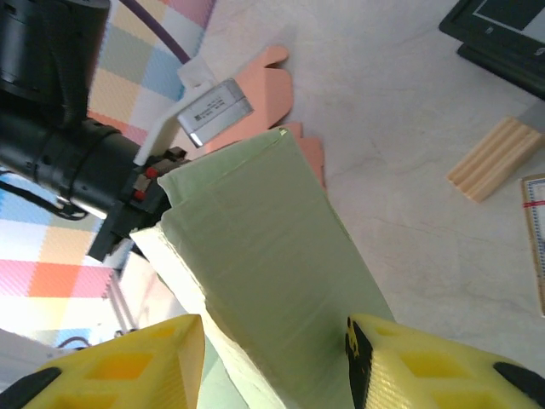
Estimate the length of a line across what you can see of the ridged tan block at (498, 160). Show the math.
Physical span ≈ 3.1 cm
Edges: (480, 142), (511, 173)
Span in the image = √((511 - 480)² + (173 - 142)²) = 44 px
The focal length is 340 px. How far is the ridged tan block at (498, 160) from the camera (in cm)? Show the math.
Distance = focal length · physical span / span in the image = 340 · 3.1 / 44 = 24.0 cm
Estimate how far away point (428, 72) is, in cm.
30.6
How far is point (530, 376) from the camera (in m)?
0.060
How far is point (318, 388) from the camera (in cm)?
9.7
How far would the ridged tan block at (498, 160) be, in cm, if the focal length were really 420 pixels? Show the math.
Distance = focal length · physical span / span in the image = 420 · 3.1 / 44 = 29.6 cm
